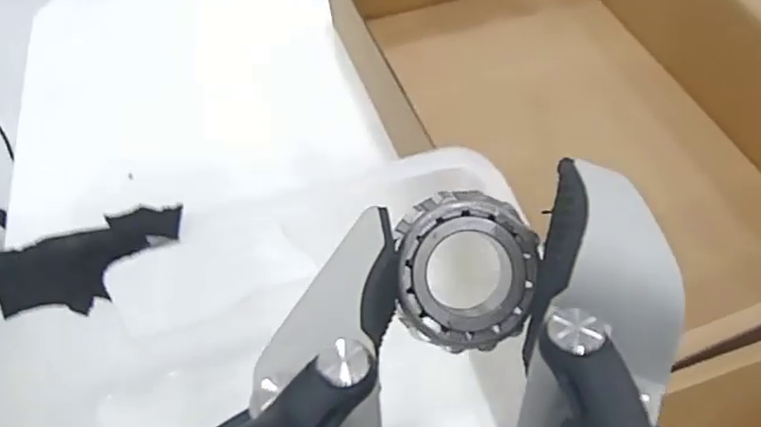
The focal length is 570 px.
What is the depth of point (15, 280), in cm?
18.2
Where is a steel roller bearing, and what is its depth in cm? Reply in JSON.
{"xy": [483, 325], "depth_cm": 12.0}
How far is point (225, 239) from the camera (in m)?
0.201
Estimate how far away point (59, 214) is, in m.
0.305
